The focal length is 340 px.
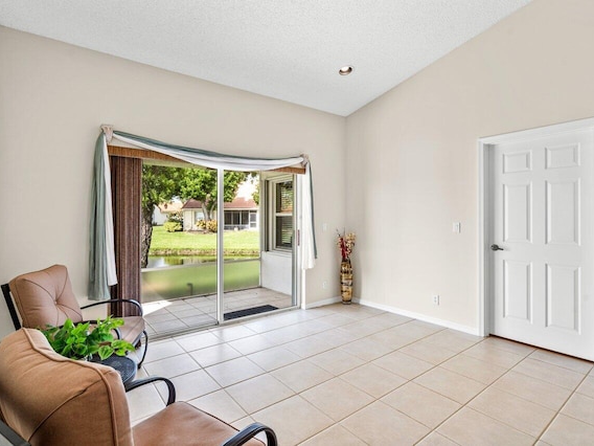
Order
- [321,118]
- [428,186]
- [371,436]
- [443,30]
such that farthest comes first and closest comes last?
[321,118] > [428,186] > [443,30] > [371,436]

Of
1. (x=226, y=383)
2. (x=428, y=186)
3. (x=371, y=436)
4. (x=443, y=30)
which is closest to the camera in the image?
(x=371, y=436)

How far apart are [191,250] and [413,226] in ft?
9.71

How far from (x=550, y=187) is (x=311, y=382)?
3.06 m

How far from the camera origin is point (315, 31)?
3.48 m

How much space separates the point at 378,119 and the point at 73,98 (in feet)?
12.5

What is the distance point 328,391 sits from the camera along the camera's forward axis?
275cm

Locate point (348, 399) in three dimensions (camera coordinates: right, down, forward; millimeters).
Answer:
(401, 1364, 2625)

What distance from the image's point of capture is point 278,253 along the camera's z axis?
558 centimetres

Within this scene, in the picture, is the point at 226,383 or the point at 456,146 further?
the point at 456,146

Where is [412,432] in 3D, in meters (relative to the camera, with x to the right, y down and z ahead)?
(0.76, 1.37, 2.21)

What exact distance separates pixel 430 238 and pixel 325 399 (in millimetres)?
2613

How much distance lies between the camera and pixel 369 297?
17.2 feet

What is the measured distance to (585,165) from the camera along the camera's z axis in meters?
3.23

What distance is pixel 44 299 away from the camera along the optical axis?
2.57 meters

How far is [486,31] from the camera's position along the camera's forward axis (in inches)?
149

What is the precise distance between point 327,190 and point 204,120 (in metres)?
2.17

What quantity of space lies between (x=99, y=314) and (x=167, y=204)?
1385 millimetres

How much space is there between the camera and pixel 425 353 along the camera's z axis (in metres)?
3.47

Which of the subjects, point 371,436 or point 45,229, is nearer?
point 371,436

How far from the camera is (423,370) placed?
3097 mm

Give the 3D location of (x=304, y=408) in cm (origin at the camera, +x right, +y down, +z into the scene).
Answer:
(6, 137, 250)

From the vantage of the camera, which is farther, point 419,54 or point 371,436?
point 419,54
